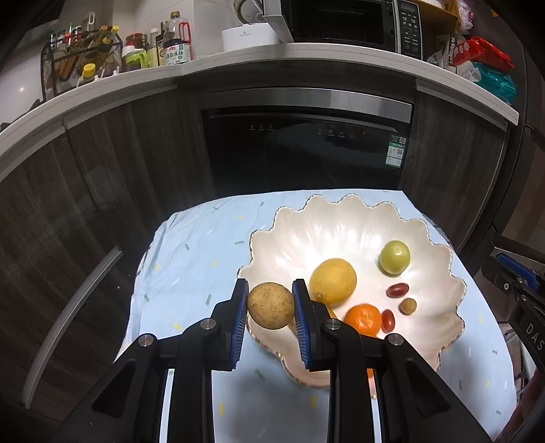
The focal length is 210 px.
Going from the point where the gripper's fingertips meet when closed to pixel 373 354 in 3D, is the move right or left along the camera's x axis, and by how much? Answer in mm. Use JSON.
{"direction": "right", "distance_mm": 38}

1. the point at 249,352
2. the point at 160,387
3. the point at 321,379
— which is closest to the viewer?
the point at 160,387

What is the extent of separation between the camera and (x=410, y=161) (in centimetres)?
42.9

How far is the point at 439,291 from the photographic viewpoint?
0.660 feet

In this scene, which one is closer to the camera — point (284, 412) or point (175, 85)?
point (284, 412)

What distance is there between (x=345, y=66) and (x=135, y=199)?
606 mm

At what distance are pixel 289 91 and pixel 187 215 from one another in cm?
38.0

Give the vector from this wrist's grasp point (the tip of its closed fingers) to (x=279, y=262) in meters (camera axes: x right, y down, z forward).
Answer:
(0.013, 0.006, 0.142)

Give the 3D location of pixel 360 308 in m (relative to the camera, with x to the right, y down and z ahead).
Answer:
(0.098, 0.083, 0.201)

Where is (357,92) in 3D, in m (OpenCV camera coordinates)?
(0.205, -0.324, 0.375)

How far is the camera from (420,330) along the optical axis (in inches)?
7.30

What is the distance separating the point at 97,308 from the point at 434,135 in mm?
943

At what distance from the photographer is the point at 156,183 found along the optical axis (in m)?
0.514

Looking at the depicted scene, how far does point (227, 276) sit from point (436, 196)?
1.900 ft

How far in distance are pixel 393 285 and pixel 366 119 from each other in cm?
39.0

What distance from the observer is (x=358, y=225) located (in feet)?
1.020

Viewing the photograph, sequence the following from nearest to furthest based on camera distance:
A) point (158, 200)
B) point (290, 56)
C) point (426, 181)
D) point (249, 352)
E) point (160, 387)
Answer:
point (160, 387) → point (249, 352) → point (290, 56) → point (426, 181) → point (158, 200)

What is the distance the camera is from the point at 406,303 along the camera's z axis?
0.213 metres

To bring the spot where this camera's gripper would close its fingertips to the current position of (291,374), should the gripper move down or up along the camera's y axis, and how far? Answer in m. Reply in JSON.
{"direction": "down", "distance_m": 0.077}

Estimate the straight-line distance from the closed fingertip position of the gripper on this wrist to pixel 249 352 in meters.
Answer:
0.132

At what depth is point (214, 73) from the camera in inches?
17.47

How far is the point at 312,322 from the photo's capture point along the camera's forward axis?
0.076m

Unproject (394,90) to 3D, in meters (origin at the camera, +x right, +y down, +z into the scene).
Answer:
(0.285, -0.324, 0.333)

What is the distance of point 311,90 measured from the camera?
41.0cm

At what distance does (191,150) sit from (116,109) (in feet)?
1.026

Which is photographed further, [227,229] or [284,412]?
[227,229]
